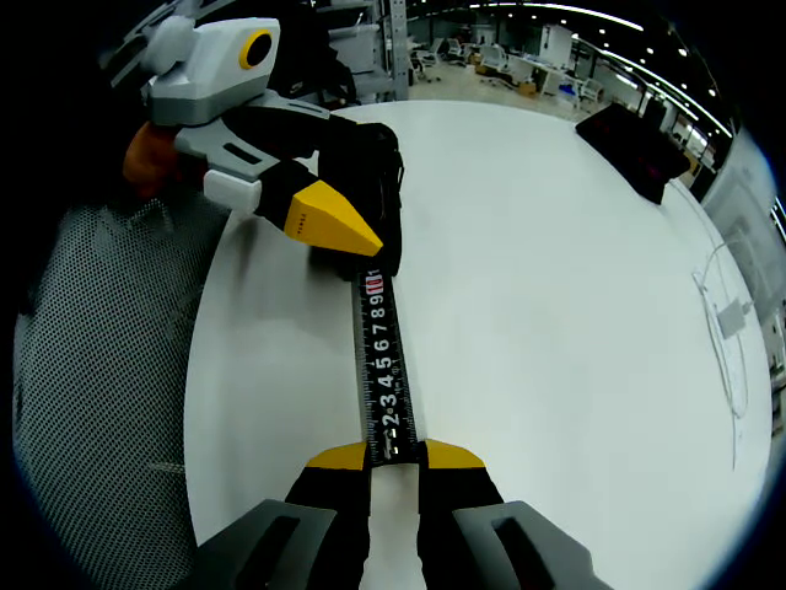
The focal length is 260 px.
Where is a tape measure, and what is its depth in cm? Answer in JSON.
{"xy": [391, 435], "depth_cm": 10.8}
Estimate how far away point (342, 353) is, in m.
0.151
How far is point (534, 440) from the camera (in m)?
0.120
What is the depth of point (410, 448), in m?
0.106
